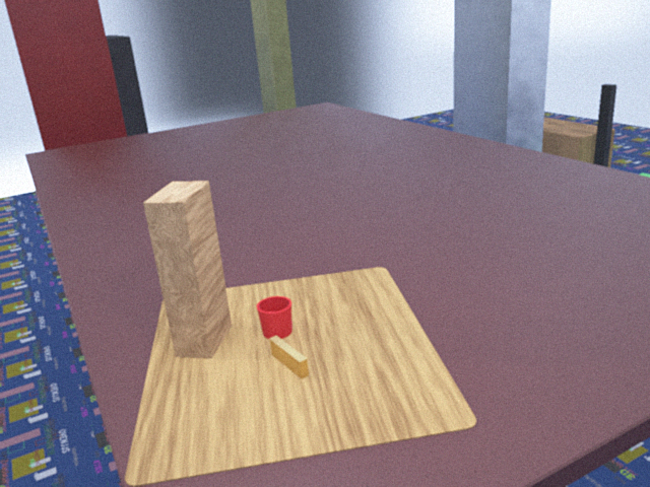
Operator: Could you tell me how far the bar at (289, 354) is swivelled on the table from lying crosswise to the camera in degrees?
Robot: 54
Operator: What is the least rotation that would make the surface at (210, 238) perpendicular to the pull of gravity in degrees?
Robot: 90
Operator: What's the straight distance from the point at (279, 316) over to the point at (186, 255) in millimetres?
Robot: 136
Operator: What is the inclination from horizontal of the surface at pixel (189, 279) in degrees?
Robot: 90
